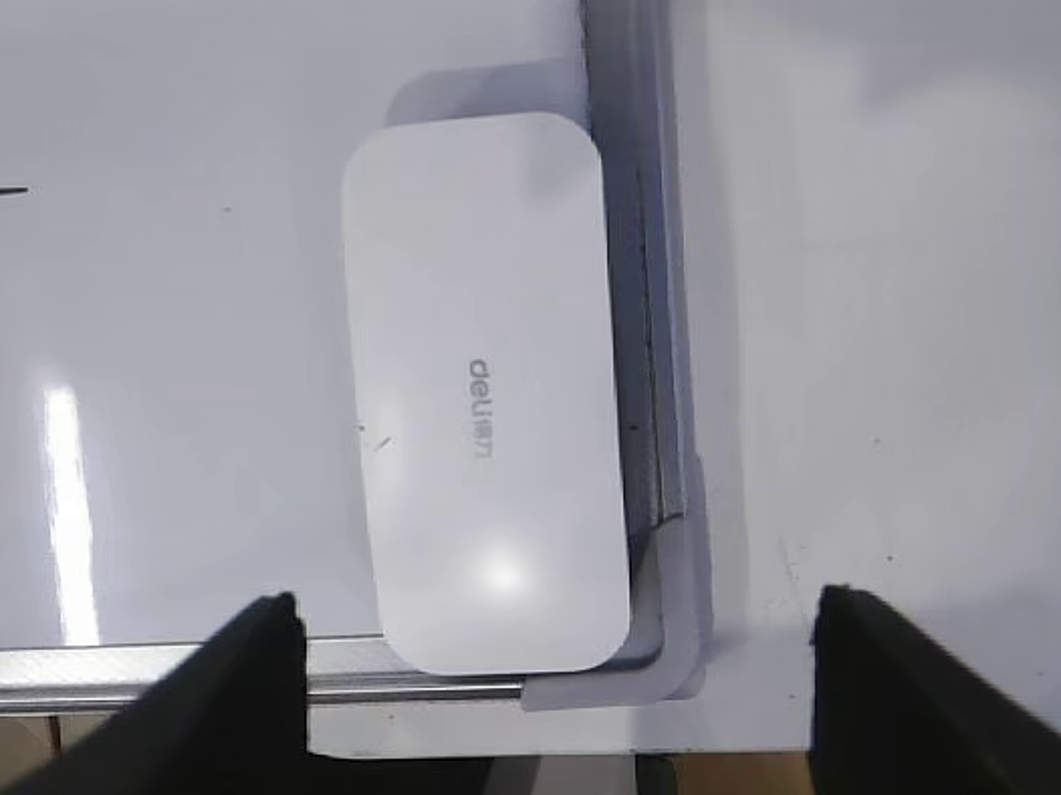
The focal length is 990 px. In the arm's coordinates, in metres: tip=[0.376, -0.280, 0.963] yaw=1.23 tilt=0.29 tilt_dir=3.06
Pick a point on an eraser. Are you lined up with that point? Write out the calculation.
Eraser: pixel (483, 475)
Going straight down, the gripper lands at: (580, 492)
Error right in the image ≈ -0.023 m
Error up in the image ≈ 0.004 m
Image right, in the arm's axes = (cos(yaw), sin(yaw)) = (cos(1.23), sin(1.23)) = (0.334, 0.942)
Image up, in the arm's axes = (-sin(yaw), cos(yaw)) = (-0.942, 0.334)
Move = error right × image right + error up × image up = -0.023 × (0.334, 0.942) + 0.004 × (-0.942, 0.334) = (-0.011, -0.020) m
Goal = tip + move = (0.376, -0.280) + (-0.011, -0.020) = (0.365, -0.300) m
Distance to move = √((-0.011)² + (-0.020)²) = 0.023 m
Lined up (within 0.02 m)? 0.023 ≥ 0.02, so no
